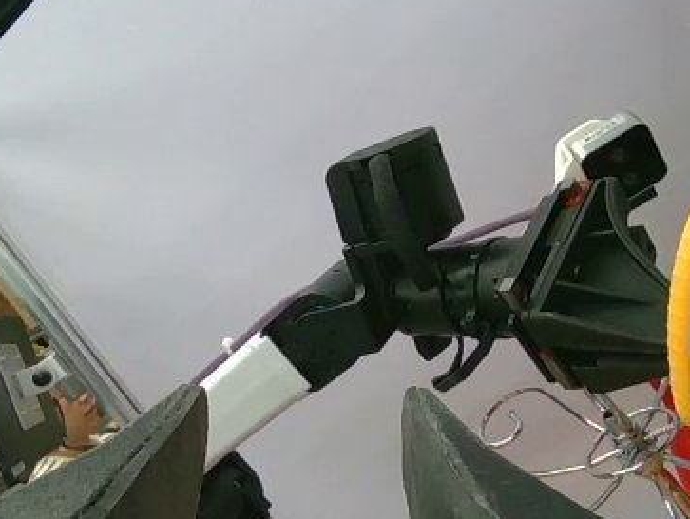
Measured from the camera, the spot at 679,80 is seventy-five centimetres away.
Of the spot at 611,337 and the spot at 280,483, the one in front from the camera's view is the spot at 611,337.
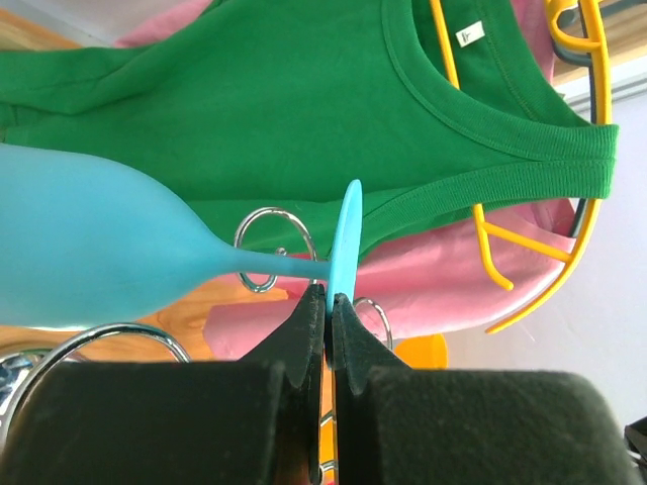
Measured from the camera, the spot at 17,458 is three centimetres away.
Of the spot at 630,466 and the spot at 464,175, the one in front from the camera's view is the spot at 630,466.
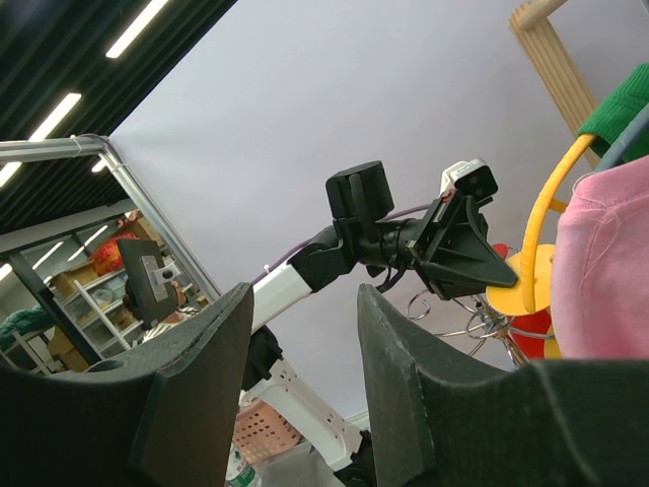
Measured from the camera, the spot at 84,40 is two hundred forty-three centimetres away.
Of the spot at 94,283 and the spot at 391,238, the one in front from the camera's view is the spot at 391,238.
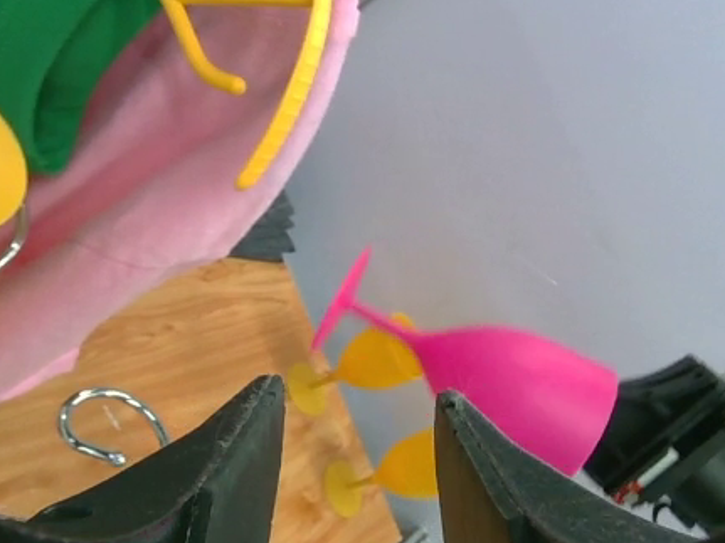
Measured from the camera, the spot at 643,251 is seventy-eight centimetres away.
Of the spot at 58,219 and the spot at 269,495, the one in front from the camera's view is the spot at 269,495.
